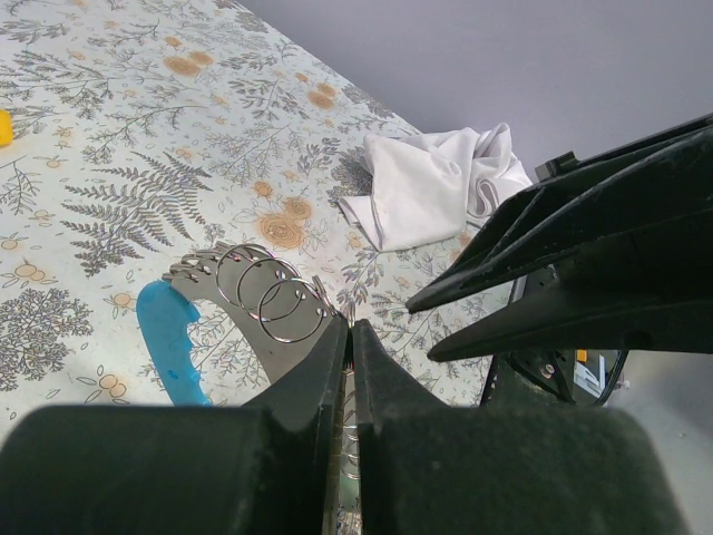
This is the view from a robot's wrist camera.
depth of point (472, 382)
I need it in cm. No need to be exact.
39 cm, roughly.
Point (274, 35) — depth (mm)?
Close to 667 mm.
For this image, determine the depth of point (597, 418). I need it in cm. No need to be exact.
3 cm from the camera.
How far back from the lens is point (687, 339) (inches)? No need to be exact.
6 in, roughly.
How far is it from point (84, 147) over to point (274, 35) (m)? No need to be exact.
The distance is about 0.42 m.
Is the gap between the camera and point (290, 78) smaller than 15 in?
No.
